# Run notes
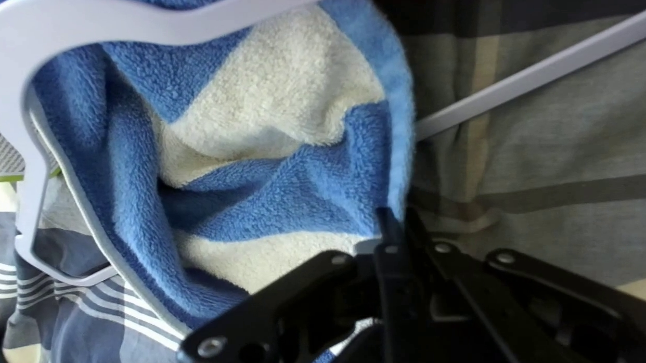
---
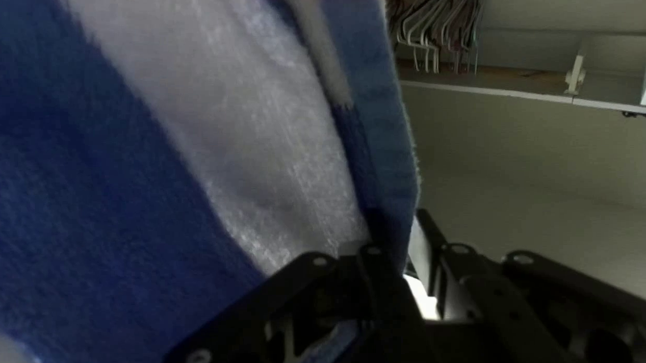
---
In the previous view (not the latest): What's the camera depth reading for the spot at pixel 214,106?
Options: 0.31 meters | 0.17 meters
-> 0.17 meters
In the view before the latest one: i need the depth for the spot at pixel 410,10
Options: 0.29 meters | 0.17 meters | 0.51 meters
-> 0.17 meters
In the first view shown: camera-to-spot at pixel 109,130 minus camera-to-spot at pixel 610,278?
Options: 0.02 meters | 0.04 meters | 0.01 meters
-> 0.04 meters
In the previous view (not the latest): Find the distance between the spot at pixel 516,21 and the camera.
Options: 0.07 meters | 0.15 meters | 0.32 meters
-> 0.15 meters
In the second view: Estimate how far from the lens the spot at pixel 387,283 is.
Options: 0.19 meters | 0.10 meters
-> 0.10 meters
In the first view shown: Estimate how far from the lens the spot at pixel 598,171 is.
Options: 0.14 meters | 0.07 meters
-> 0.14 meters
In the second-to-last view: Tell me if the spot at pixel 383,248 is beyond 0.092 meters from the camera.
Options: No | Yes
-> Yes
